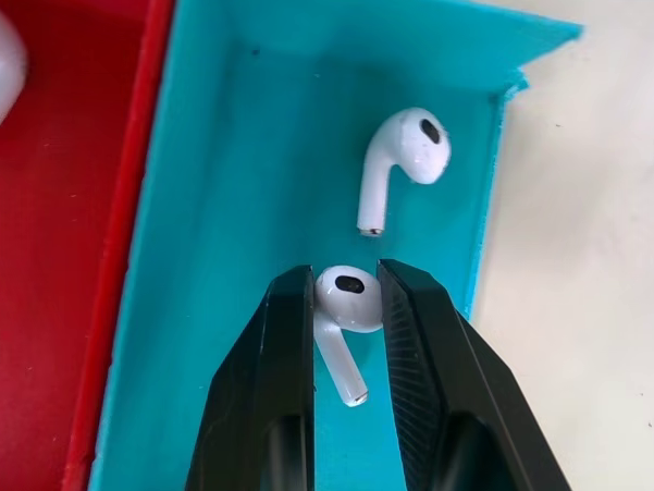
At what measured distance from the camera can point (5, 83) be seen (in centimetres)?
11.5

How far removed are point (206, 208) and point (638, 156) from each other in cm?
12.9

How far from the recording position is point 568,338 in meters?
0.129

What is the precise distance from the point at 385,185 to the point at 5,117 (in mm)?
110

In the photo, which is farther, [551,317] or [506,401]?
[551,317]

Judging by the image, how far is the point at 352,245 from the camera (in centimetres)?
12.4

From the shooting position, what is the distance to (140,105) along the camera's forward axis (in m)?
0.083

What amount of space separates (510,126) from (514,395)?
8.8 cm

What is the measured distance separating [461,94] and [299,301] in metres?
0.084

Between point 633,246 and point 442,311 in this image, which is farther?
point 633,246

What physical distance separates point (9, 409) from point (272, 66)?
128 mm

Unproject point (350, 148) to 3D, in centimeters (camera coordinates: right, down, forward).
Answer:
(0.7, -2.8, 12.3)

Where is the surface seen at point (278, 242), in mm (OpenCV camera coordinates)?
(-14, -1, 123)

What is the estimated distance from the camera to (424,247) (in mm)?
126

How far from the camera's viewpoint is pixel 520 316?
0.418ft

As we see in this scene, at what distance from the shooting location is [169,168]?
9.1 centimetres

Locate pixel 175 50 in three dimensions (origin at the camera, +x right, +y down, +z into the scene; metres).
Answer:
(-0.029, -0.038, 0.082)

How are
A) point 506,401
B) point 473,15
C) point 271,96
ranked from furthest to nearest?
point 271,96, point 473,15, point 506,401

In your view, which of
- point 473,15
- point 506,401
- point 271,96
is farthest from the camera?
point 271,96

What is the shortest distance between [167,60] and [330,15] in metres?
0.040

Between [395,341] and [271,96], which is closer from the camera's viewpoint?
[395,341]

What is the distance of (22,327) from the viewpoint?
0.127 metres

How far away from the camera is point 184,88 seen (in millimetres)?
90
